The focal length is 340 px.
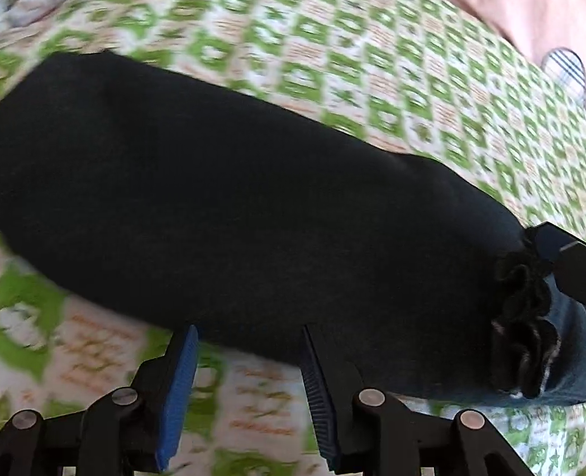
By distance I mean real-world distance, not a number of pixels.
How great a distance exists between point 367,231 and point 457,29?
0.452 meters

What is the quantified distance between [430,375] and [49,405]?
186 millimetres

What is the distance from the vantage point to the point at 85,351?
0.126 m

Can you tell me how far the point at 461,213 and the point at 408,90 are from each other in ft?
0.569

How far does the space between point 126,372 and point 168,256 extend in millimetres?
55

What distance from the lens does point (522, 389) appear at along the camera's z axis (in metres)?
0.153

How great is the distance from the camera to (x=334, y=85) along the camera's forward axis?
27.8cm

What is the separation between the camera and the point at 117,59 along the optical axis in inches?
6.23

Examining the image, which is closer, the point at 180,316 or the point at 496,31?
the point at 180,316

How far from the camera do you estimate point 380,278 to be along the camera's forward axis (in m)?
0.173

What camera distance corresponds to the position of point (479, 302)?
187 mm

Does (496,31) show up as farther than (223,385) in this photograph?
Yes

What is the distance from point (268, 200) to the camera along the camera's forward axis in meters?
0.167

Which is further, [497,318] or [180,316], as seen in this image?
[497,318]

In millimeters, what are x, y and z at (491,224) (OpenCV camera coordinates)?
(142, -10, 215)

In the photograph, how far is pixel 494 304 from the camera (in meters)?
0.190

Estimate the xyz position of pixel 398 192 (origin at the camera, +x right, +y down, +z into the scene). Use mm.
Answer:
(63, -27, 197)
